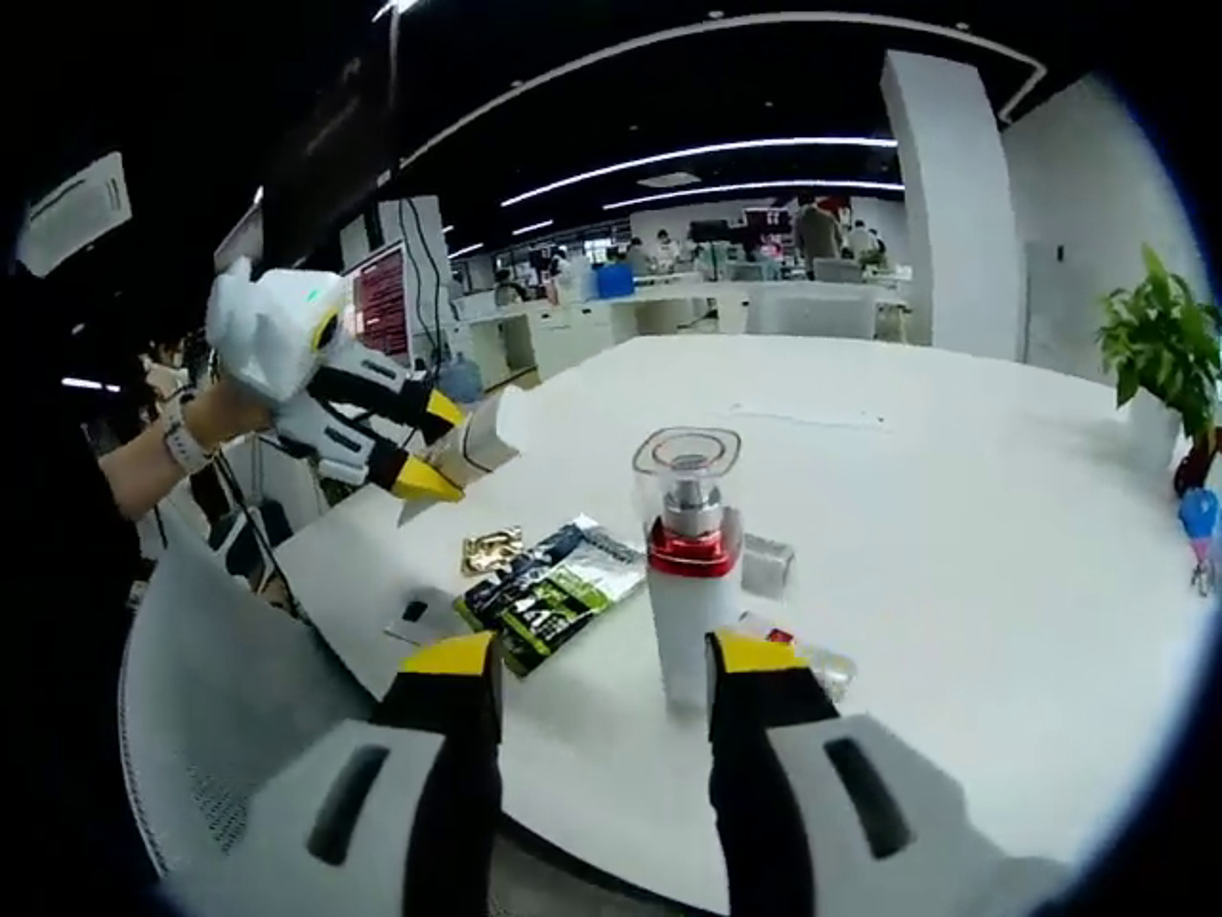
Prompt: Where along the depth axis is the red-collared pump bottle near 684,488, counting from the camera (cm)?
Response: 14

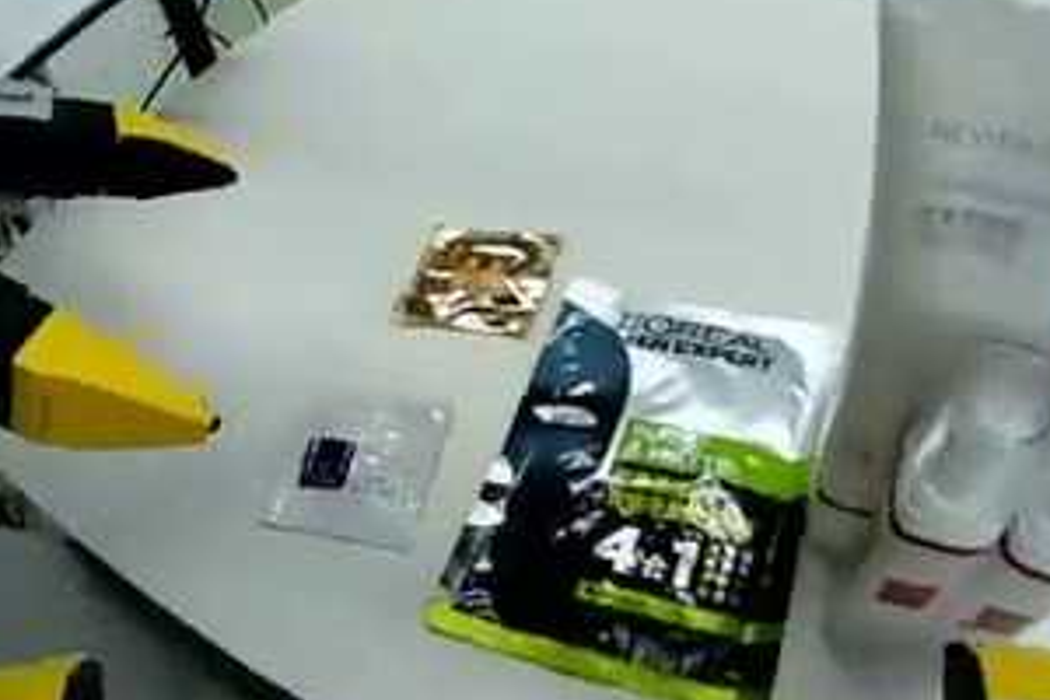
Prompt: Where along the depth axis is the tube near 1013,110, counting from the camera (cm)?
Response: 10

